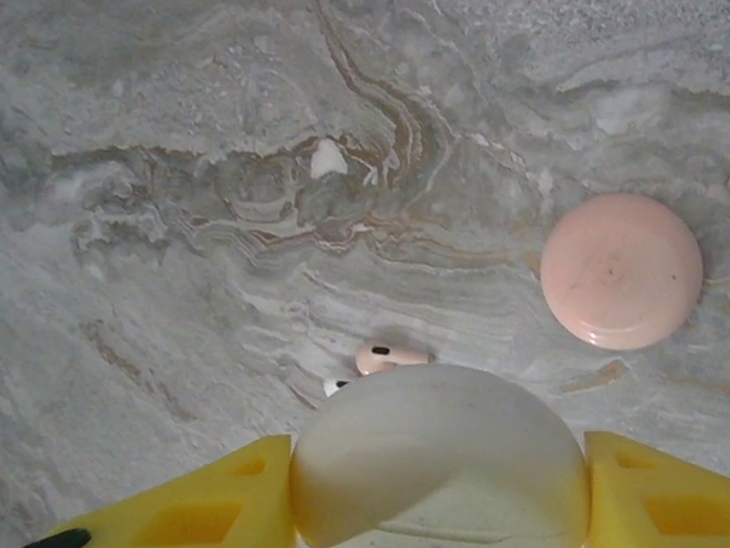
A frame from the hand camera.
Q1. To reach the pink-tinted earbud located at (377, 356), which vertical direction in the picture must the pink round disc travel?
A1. down

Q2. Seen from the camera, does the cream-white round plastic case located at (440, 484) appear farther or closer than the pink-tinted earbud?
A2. closer

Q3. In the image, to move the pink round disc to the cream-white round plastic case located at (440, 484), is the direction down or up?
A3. down

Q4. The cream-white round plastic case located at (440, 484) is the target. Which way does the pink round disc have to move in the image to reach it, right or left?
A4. left

